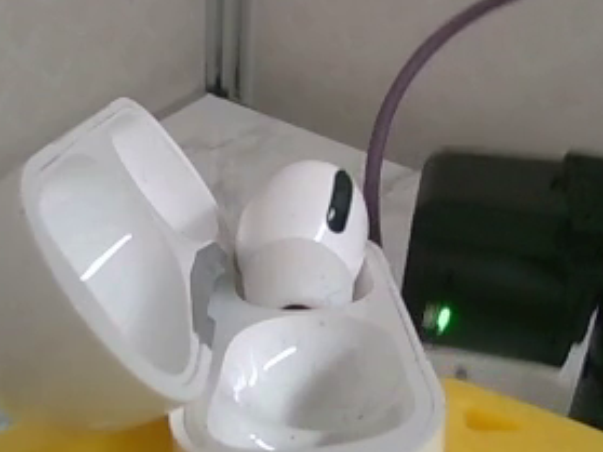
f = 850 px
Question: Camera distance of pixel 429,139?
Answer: 32.8 inches

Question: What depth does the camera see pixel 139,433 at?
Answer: 3.0 inches

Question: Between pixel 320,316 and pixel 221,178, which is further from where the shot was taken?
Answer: Pixel 221,178

